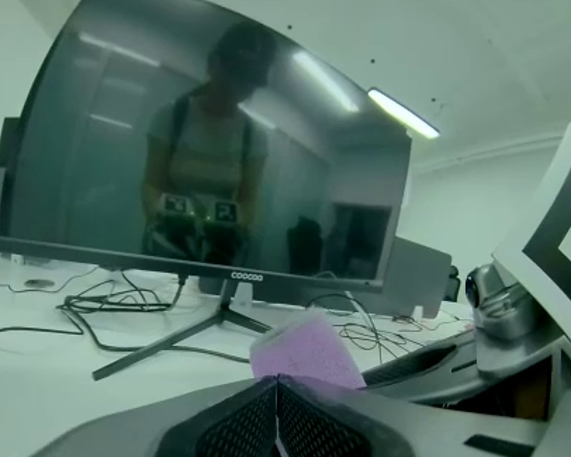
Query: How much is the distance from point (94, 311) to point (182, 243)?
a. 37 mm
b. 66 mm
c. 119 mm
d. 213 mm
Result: d.
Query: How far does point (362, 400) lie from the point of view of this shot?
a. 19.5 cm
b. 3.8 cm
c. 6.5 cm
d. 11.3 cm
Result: c.
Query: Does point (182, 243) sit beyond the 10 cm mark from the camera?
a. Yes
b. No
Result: a.
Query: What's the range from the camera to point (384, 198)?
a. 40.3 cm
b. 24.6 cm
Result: a.
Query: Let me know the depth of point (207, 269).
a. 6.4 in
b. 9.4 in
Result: b.
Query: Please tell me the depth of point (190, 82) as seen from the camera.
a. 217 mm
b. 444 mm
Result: a.
